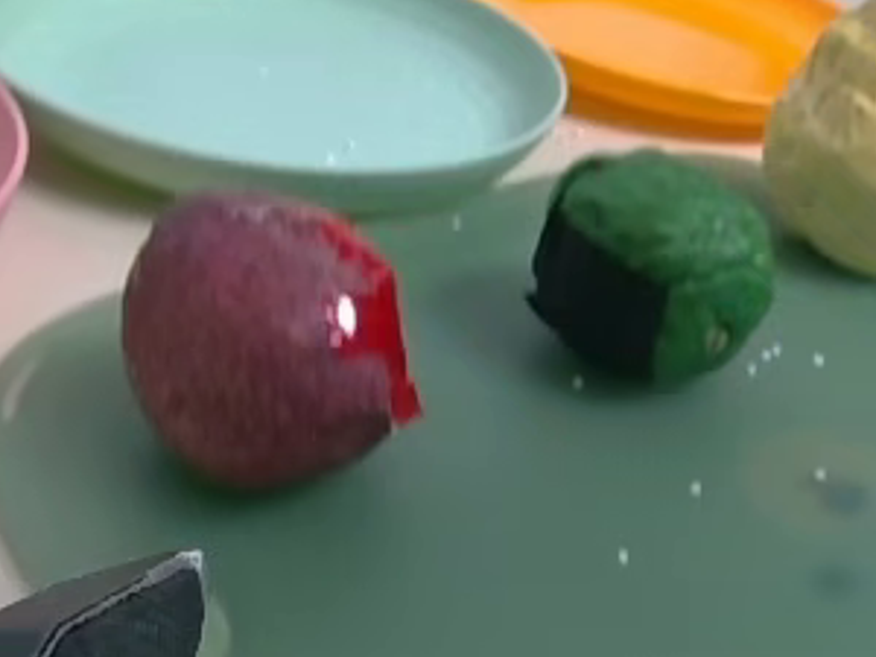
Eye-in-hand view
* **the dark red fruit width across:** 0.053 m
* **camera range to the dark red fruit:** 0.206 m
